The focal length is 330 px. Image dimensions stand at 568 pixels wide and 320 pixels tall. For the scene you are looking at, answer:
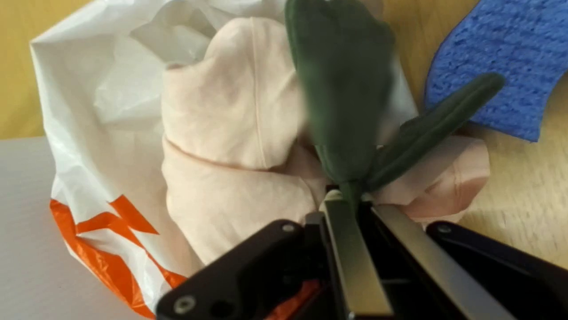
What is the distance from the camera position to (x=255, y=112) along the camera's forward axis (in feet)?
0.547

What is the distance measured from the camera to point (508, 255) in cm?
9.3

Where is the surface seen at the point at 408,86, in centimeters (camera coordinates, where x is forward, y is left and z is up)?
(21.9, -8.2, 5.0)

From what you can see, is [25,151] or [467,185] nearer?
[467,185]

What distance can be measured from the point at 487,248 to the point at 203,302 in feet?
0.268

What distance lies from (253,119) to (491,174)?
0.159m

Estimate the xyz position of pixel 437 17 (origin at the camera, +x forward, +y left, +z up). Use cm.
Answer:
(20.6, -9.6, 9.1)

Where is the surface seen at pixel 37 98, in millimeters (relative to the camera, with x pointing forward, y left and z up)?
(432, 328, 85)

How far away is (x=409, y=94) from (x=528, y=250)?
0.126m

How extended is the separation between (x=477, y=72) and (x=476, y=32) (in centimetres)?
2.2

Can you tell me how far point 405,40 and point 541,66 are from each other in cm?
7.7

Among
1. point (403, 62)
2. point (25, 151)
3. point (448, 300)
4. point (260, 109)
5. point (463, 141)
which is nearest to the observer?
point (448, 300)

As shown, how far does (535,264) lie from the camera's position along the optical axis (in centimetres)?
8.9

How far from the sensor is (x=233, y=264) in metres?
0.093

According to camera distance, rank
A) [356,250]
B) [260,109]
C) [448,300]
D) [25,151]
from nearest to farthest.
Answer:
[448,300]
[356,250]
[260,109]
[25,151]

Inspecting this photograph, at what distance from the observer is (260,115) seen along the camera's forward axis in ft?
0.547

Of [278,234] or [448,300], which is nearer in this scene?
[448,300]

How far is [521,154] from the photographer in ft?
0.661

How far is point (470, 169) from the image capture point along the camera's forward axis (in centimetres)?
19.5

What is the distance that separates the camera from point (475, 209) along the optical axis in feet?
0.720

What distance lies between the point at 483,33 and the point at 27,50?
1.666ft

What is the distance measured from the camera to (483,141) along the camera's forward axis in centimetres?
20.9

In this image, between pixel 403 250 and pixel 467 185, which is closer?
pixel 403 250
